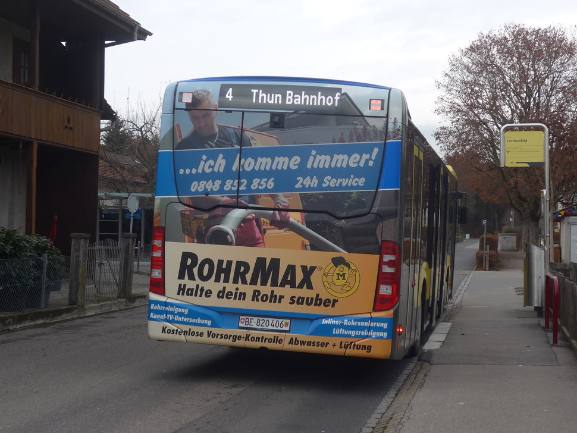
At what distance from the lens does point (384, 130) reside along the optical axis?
24.7 ft

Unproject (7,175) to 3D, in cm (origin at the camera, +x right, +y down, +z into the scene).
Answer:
(-712, -103, 1981)

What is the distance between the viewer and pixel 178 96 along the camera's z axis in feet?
26.4

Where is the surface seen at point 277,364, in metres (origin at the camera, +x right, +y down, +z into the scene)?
(-0.13, 1.80, 9.42)

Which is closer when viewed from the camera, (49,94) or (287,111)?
(287,111)

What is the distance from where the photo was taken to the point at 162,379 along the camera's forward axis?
8.28m

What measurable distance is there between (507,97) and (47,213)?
28.6 metres

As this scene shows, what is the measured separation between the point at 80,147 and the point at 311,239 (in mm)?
13927

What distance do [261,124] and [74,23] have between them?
14.6 m

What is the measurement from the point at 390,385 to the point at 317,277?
1.71 m

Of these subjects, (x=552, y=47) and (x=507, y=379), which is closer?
(x=507, y=379)

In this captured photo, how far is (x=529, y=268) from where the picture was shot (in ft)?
53.0

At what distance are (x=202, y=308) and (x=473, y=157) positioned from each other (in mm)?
37505

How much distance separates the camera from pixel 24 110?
57.8ft

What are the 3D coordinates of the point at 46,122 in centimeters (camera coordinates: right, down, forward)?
(-575, -222, 1849)

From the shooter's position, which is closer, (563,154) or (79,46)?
(79,46)

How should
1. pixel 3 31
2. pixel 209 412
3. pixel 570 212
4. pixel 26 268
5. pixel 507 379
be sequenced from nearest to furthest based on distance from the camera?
pixel 209 412
pixel 507 379
pixel 26 268
pixel 3 31
pixel 570 212

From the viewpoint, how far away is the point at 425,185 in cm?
965

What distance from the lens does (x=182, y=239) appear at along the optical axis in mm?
7913

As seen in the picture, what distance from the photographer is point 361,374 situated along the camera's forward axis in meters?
9.06

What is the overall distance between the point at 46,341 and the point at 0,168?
9.64 metres

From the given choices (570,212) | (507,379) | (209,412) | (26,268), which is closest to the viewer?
(209,412)

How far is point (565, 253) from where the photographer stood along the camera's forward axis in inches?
1388
